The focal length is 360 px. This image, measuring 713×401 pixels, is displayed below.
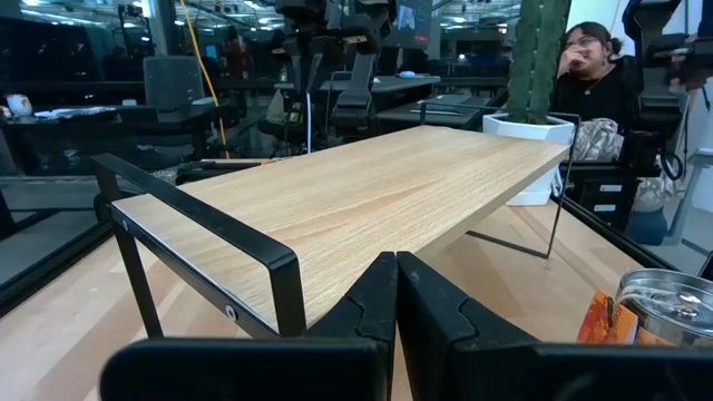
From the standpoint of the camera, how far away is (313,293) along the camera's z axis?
0.14m

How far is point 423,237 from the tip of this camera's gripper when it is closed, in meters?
0.09

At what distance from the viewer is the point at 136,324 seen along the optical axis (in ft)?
1.11

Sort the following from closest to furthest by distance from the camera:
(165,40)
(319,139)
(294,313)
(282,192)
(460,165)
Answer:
(294,313) → (282,192) → (460,165) → (319,139) → (165,40)

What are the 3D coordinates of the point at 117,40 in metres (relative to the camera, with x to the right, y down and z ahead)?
(-1.712, -1.153, 2.522)

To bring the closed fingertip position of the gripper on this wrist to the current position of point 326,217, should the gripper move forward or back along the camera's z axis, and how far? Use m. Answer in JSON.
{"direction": "forward", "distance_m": 0.105}

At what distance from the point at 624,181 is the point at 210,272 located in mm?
860

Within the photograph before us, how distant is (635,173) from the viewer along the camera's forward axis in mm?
737

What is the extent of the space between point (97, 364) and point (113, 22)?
300.6cm

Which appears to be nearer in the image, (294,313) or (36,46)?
(294,313)

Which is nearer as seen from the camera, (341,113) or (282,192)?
(282,192)

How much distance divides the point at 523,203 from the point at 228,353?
659 millimetres

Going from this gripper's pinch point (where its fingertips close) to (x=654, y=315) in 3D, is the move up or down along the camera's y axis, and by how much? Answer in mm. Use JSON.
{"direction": "down", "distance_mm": 49}

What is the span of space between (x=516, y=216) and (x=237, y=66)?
2524mm

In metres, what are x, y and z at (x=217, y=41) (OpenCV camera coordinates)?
(-1.012, -1.156, 2.555)

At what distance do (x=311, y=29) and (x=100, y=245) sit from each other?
0.42 meters

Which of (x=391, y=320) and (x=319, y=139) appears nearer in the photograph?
(x=391, y=320)

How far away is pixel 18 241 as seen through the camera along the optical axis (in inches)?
70.98

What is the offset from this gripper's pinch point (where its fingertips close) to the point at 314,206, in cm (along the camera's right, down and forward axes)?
(-3.9, -1.7, 12.0)

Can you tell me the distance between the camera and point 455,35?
2.53 meters

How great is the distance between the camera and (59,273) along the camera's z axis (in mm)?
420

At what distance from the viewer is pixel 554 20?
0.52 metres

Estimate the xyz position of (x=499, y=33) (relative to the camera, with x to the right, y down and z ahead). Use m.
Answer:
(0.984, -1.194, 2.517)

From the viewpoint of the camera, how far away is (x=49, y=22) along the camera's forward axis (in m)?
2.37

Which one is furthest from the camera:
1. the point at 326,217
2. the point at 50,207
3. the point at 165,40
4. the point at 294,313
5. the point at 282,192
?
the point at 165,40

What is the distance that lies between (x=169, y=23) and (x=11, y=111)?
3.987 feet

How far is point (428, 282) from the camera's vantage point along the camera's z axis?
0.271 ft
